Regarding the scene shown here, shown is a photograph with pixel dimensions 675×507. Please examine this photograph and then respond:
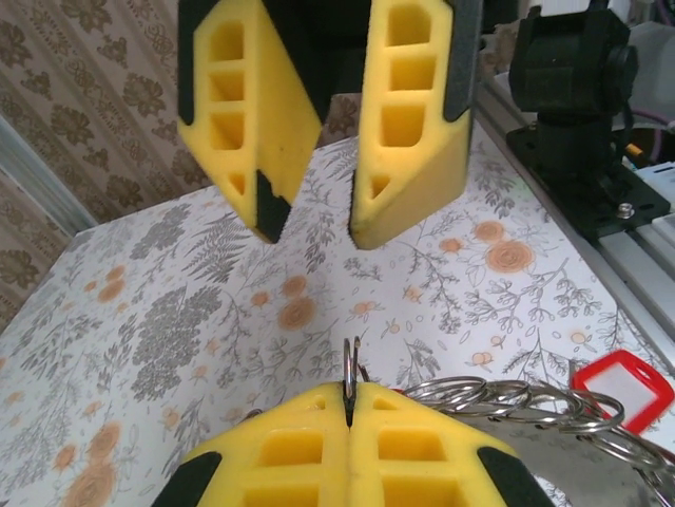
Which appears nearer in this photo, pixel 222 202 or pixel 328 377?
pixel 328 377

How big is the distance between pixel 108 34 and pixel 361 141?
66.8 centimetres

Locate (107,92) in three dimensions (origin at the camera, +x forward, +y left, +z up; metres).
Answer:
(0.644, 0.371, 0.256)

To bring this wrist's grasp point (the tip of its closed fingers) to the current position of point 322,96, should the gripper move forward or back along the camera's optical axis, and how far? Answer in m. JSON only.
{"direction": "forward", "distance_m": 0.060}

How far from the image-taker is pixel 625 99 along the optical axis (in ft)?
1.08

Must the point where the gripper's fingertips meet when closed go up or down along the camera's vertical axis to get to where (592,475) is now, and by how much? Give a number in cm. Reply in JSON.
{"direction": "down", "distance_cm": 8.1}

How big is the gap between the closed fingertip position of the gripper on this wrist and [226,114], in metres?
0.08

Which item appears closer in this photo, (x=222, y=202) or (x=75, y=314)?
(x=75, y=314)

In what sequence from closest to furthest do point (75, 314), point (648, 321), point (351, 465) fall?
point (351, 465), point (648, 321), point (75, 314)

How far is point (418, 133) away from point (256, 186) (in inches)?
1.70

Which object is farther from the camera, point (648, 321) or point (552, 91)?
point (552, 91)

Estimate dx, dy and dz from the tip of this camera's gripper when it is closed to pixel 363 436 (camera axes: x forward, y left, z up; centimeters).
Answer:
(-2.6, -0.2, 0.4)

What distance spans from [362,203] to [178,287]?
454 millimetres

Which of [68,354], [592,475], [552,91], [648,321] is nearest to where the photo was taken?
[592,475]

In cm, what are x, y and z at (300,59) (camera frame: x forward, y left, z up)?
(13.2, 1.3, 6.3)

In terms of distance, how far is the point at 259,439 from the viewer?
69 millimetres

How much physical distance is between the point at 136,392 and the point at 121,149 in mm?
482

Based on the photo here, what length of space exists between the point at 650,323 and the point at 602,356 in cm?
4.2

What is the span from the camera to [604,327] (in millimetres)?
285

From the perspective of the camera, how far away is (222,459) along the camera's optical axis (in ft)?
0.20

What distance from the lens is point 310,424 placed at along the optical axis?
2.85 inches

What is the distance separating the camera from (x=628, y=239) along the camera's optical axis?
335mm

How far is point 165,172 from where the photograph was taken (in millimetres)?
739

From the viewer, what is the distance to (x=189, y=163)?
729 mm

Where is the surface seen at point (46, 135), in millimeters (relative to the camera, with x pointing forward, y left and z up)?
(685, 496, 199)

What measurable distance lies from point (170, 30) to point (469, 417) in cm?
63.5

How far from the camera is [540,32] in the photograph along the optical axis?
1.058ft
